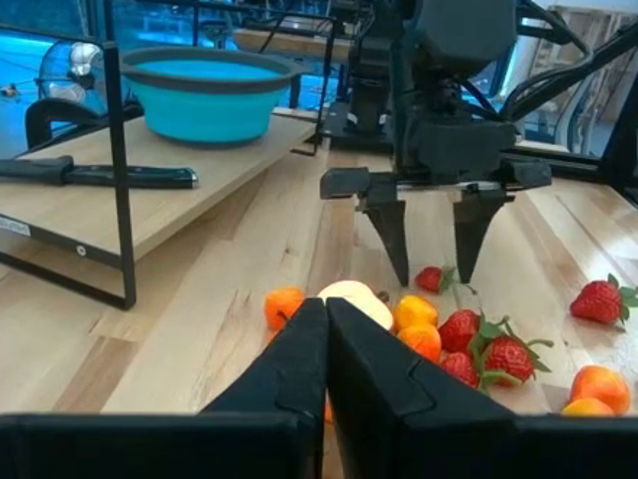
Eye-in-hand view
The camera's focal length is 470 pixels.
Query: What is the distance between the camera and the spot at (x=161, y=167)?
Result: The camera sees the spot at (x=161, y=167) at a depth of 45.4cm.
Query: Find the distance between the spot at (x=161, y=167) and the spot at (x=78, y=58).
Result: The spot at (x=161, y=167) and the spot at (x=78, y=58) sit about 308.6cm from each other.
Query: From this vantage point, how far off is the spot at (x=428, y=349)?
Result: The z-distance from the camera to the spot at (x=428, y=349) is 30.8cm.
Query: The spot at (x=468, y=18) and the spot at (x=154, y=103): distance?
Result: Between the spot at (x=468, y=18) and the spot at (x=154, y=103), the distance is 31.5cm.
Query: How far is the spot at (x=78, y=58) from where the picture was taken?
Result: The estimated depth of the spot at (x=78, y=58) from the camera is 295.7cm.
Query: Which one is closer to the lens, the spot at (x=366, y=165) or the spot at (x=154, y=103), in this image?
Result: Of the spot at (x=366, y=165) and the spot at (x=154, y=103), the camera is closer to the spot at (x=154, y=103).
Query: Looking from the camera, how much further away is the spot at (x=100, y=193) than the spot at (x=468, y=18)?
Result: Relative to the camera, the spot at (x=100, y=193) is deeper than the spot at (x=468, y=18) by 8.6cm.
